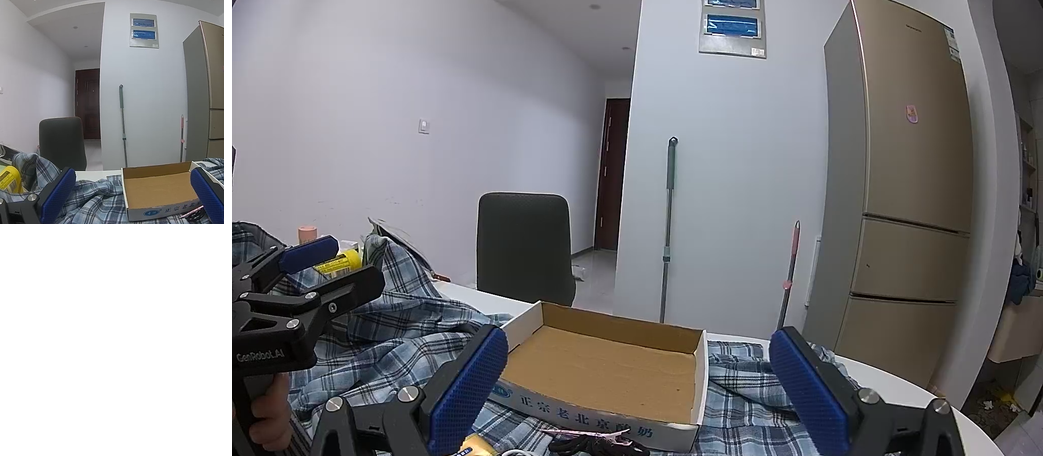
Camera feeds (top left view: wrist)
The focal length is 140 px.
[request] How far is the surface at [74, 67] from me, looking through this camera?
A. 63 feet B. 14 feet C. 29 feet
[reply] B. 14 feet
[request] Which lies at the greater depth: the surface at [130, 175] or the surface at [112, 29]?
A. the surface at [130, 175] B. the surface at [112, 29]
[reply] B. the surface at [112, 29]
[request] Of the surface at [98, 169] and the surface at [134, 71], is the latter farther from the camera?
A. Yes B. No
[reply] B. No
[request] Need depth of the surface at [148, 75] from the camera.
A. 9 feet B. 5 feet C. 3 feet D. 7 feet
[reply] B. 5 feet
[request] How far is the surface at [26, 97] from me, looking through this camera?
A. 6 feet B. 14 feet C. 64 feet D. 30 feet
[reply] A. 6 feet
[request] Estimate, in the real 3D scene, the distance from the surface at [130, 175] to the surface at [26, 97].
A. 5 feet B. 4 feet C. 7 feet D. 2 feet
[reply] C. 7 feet
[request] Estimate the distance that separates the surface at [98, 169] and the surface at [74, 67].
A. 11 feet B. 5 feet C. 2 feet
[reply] A. 11 feet
